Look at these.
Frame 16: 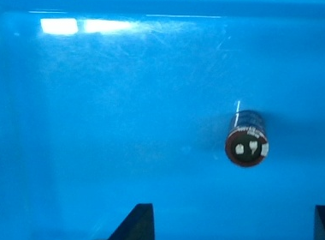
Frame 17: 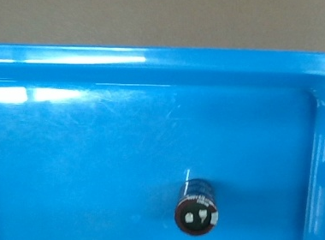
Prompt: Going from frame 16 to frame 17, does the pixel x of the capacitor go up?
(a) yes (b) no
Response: b

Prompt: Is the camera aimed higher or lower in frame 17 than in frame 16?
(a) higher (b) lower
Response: a

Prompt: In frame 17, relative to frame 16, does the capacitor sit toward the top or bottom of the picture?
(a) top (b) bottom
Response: b

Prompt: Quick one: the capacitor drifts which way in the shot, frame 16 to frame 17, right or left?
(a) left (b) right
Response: a

